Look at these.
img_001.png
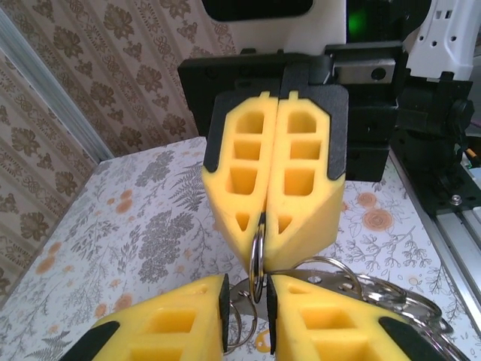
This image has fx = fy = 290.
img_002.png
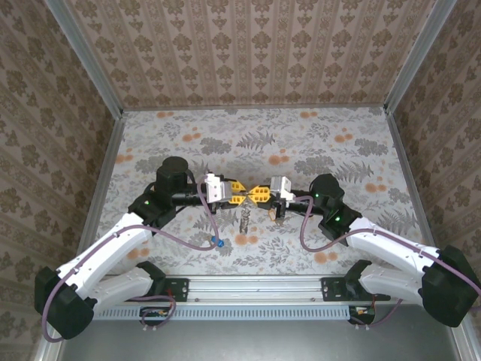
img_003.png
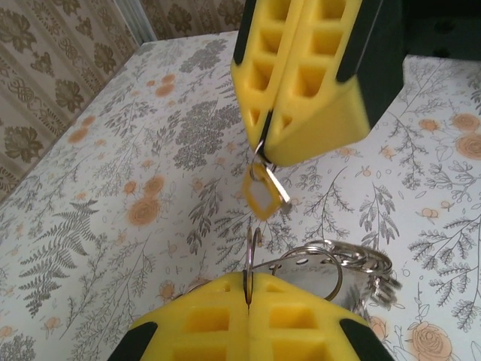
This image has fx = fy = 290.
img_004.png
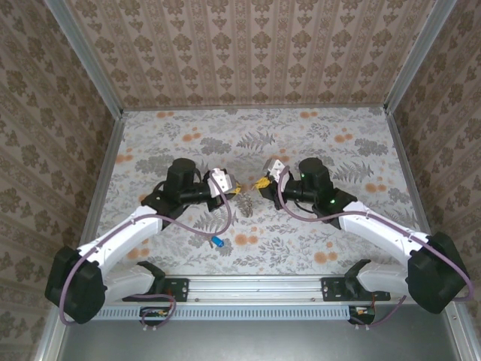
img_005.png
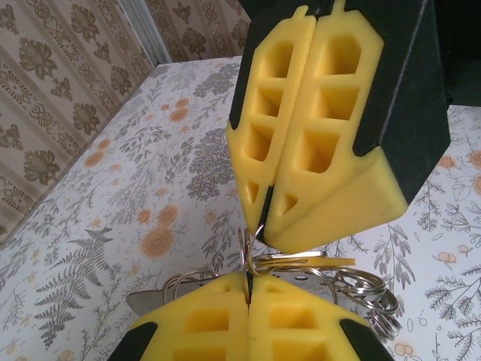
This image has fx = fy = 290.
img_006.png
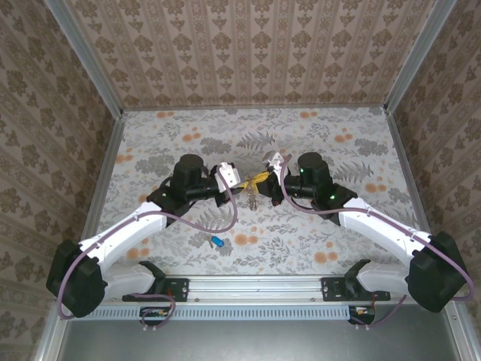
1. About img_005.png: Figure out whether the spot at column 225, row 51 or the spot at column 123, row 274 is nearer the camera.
the spot at column 123, row 274
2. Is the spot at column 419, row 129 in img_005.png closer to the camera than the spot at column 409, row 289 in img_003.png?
yes
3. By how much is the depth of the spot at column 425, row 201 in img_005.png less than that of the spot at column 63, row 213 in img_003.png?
94 mm
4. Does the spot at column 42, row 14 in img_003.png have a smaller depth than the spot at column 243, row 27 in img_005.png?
yes
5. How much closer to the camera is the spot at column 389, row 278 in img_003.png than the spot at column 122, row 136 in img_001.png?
586 mm
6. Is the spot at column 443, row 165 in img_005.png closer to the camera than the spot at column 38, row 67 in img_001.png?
yes
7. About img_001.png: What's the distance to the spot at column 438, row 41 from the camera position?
~329 mm
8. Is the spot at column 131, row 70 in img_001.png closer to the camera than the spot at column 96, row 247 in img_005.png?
no
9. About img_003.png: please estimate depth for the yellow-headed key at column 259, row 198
~115 mm
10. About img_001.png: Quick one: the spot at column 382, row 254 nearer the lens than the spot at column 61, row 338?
yes
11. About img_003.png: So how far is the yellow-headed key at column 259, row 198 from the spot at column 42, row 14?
~664 mm
